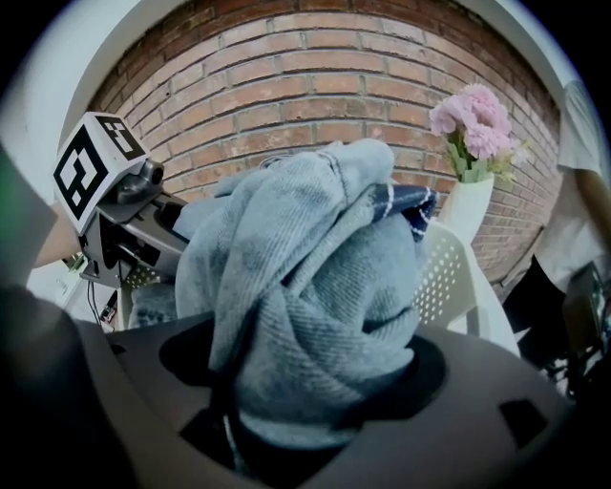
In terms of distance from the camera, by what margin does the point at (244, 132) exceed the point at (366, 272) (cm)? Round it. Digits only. 22
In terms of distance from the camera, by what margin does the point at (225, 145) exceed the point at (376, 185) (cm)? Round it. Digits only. 24
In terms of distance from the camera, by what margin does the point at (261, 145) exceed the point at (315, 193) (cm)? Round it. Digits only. 25
